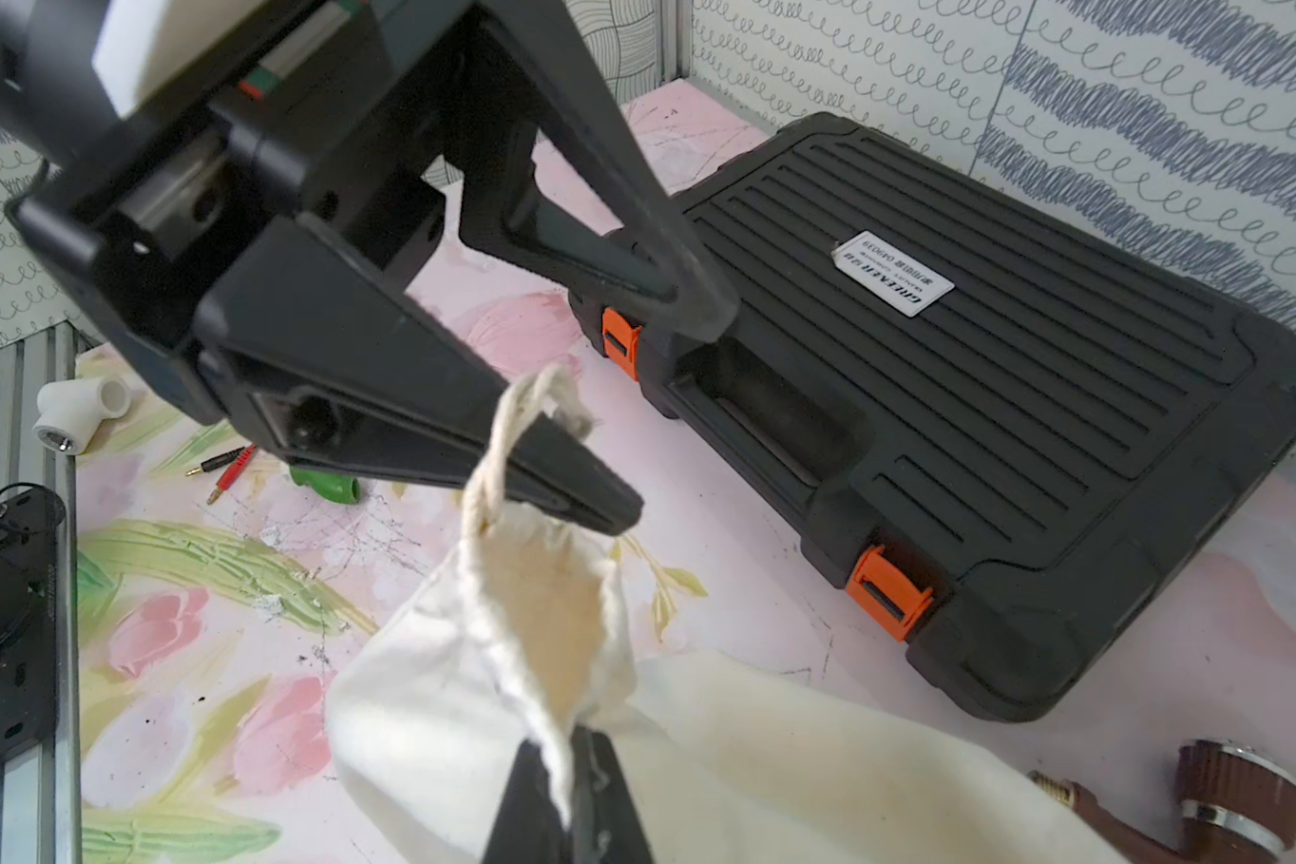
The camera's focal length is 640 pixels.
So how far away from us is the brown tap in this picture?
=> 276 mm.
What's the distance from my viewpoint to the black case?
=> 336 mm.
Does the black case measure wider than 700 mm across?
=> Nope.
